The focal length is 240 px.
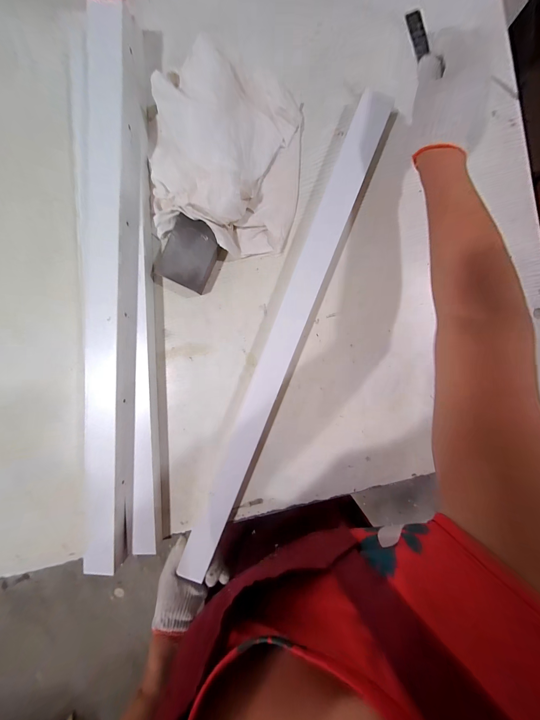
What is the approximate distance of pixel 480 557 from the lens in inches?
5.01

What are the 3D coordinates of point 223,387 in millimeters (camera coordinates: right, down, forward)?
(-76, 45, 399)

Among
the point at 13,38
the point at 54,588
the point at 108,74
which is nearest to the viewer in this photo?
the point at 108,74

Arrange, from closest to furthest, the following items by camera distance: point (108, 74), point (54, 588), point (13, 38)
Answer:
point (108, 74), point (13, 38), point (54, 588)

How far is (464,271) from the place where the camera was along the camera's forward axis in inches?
10.22

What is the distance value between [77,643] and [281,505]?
2239mm

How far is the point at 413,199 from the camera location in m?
0.376

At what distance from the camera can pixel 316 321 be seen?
15.25 inches

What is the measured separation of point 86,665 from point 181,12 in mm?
2873

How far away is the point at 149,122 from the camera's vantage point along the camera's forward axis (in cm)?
36.7

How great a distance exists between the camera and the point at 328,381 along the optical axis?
39.9 centimetres

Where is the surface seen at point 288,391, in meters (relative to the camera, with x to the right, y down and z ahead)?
(0.030, 0.051, 0.398)

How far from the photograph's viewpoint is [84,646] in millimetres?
1522

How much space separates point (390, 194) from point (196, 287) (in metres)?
0.329

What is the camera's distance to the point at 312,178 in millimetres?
375

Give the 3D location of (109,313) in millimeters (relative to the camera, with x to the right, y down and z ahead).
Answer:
(-221, -64, 336)

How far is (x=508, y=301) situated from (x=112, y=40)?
1.854 ft

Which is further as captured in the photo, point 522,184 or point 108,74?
point 522,184

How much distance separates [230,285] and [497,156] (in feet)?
1.490

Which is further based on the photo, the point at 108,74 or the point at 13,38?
the point at 13,38

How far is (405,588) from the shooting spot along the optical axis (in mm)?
149

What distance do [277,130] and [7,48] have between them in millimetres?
420
